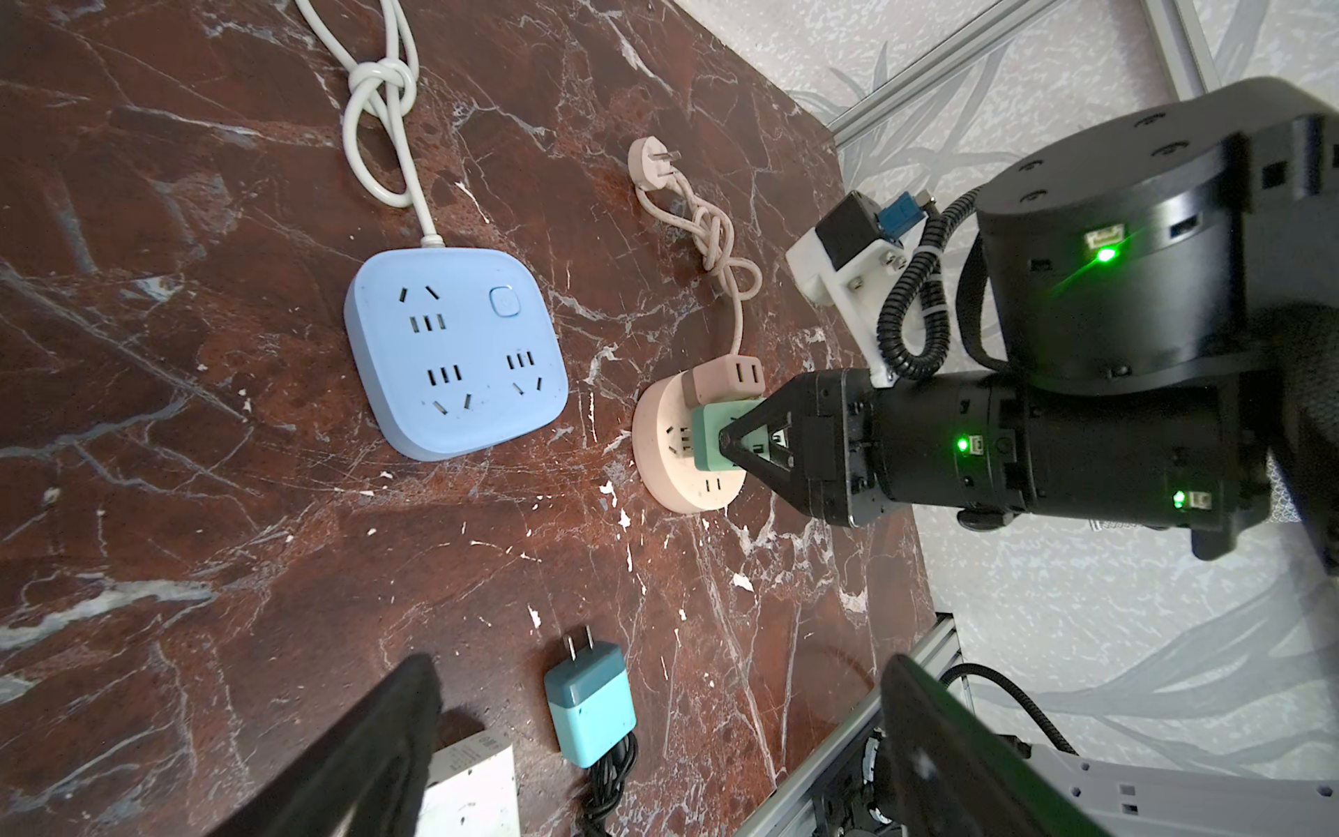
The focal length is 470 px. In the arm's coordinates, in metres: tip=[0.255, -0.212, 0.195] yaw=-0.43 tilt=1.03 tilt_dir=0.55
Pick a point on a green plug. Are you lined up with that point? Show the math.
Green plug: at (706, 434)
Spot straight below the gripper: (394, 631)
Error right in the picture ≈ 0.151 m
Error up in the picture ≈ 0.105 m
Picture right, in the arm's axes = (cos(yaw), sin(yaw)) = (cos(-0.43), sin(-0.43)) = (0.909, -0.417)
Picture up, in the arm's axes = (-sin(yaw), cos(yaw)) = (0.417, 0.909)
Move = error right × picture right + error up × picture up = 0.151 × (0.909, -0.417) + 0.105 × (0.417, 0.909) = (0.181, 0.032) m
Goal = tip + move = (0.255, -0.212) + (0.181, 0.032) = (0.436, -0.180) m
Length of the move = √(0.181² + 0.032²) = 0.184 m
Lined up (within 0.02 m)? 0.184 ≥ 0.02, so no
